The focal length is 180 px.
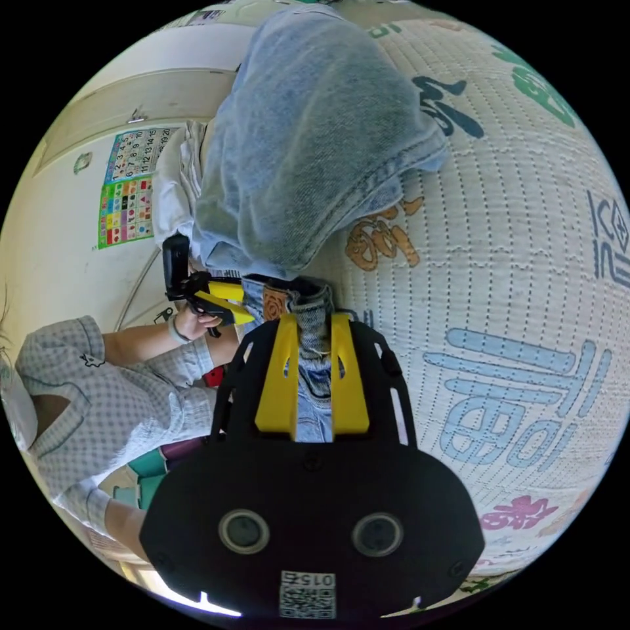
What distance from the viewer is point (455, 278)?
3.08 inches

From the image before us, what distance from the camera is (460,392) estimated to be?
8.4 cm

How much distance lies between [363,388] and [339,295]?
0.08m

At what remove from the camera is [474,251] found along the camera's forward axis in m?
0.07

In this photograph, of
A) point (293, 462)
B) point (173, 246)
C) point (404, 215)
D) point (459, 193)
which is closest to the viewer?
point (293, 462)

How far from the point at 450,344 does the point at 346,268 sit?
3.17 inches

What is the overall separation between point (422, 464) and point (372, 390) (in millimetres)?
35

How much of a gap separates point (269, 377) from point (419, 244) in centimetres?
10.1

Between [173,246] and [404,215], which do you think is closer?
[404,215]

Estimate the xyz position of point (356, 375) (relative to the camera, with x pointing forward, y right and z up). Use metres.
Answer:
(0.077, 0.017, -0.024)

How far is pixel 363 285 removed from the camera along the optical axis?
11.7 centimetres

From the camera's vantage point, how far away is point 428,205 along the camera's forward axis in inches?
3.03

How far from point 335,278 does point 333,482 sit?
11.9 cm

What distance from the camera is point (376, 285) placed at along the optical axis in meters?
0.11

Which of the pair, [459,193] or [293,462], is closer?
[293,462]

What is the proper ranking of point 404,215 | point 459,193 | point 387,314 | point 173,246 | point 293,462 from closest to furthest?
point 293,462
point 459,193
point 404,215
point 387,314
point 173,246

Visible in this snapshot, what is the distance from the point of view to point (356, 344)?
93 mm

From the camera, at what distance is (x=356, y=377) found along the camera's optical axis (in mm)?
76

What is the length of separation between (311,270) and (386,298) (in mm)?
66

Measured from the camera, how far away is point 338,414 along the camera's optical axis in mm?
63

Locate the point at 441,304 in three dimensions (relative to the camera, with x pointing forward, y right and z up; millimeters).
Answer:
(86, 67, 8)

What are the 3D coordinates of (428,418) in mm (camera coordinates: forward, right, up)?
(101, 74, -66)

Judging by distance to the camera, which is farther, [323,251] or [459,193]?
[323,251]
